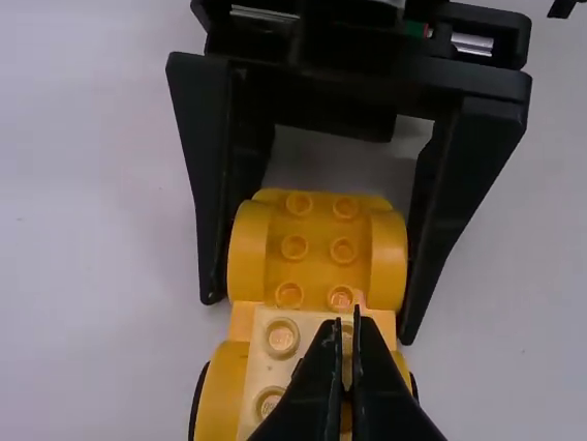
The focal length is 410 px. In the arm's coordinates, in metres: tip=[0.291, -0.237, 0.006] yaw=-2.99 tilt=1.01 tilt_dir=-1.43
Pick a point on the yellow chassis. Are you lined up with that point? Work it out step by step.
Yellow chassis: at (318, 270)
Where the gripper would land if lowered straight down: (340, 372)
Offset right in the image ≈ -0.006 m
Offset up in the image ≈ 0.025 m
Image right, in the arm's axes = (cos(yaw), sin(yaw)) = (cos(-2.99), sin(-2.99)) = (-0.989, -0.151)
Image up, in the arm's axes = (-sin(yaw), cos(yaw)) = (0.151, -0.989)
Move = offset right · image right + offset up · image up = -0.006 · (-0.989, -0.151) + 0.025 · (0.151, -0.989) = (0.010, -0.024) m
New position = tip + move = (0.291, -0.237) + (0.010, -0.024) = (0.301, -0.261) m
Length of the move = √(0.010² + (-0.024)²) = 0.026 m
Lined up (within 0.02 m)? 0.026 ≥ 0.02, so no
